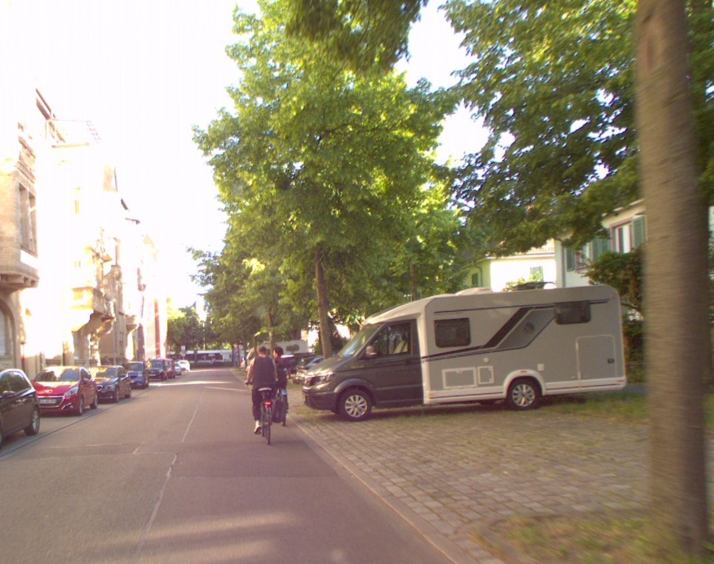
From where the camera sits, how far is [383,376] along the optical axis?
13.2 meters

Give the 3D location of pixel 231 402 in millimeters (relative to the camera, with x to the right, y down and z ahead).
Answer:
(-4491, 4183, 20074)

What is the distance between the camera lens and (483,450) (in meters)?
8.93

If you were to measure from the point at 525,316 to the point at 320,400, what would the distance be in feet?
15.6

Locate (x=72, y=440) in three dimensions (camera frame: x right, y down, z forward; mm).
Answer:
(-5679, 3106, 10517)

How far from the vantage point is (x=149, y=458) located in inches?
325

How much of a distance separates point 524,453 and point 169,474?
4854 mm

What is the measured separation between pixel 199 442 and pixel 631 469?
20.9 feet

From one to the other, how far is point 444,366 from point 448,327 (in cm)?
85

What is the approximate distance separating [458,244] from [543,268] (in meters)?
13.2

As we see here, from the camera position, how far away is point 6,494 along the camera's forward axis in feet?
19.8

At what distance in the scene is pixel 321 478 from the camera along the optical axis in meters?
7.24

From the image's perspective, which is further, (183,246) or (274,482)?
(183,246)

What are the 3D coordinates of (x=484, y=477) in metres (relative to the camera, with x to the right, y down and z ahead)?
(1.40, 2.24, 7.08)

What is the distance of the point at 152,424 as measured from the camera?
41.8 ft

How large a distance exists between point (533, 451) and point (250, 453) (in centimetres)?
403

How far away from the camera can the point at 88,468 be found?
7444 millimetres

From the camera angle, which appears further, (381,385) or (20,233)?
(20,233)

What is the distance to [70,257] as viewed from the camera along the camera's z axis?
27655mm

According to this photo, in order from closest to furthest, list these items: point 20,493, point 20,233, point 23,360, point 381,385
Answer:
point 20,493 < point 381,385 < point 20,233 < point 23,360

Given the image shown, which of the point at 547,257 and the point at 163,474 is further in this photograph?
the point at 547,257

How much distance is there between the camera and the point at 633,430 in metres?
10.2

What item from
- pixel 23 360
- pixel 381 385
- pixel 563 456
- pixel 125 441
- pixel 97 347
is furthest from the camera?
pixel 97 347
